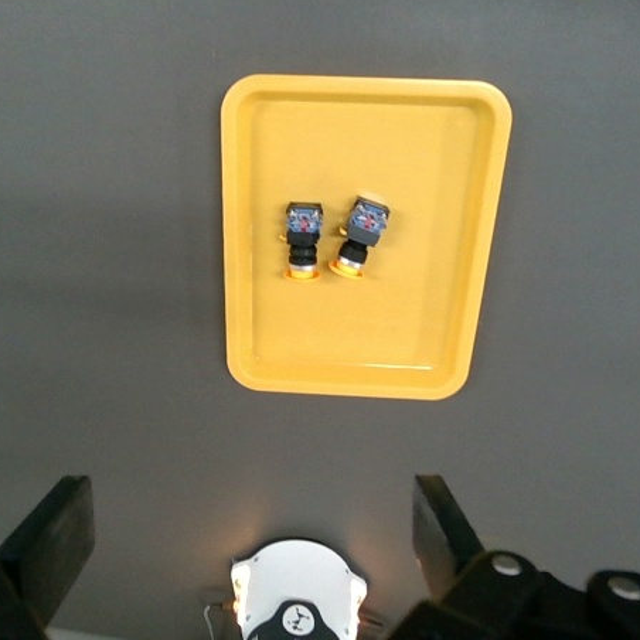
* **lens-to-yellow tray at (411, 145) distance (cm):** 53.2
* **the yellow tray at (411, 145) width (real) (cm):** 26.5
